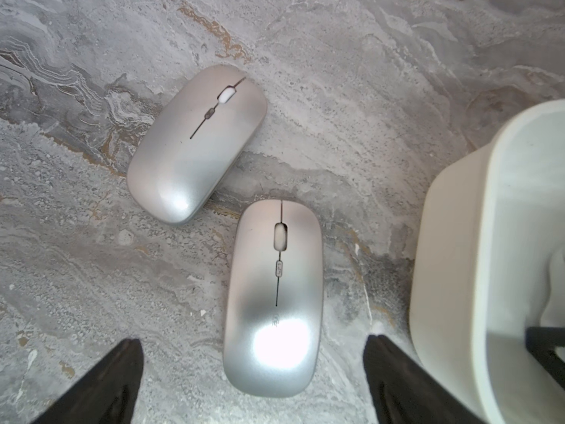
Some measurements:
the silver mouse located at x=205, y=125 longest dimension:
4.3 inches
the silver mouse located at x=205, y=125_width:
2.1 inches
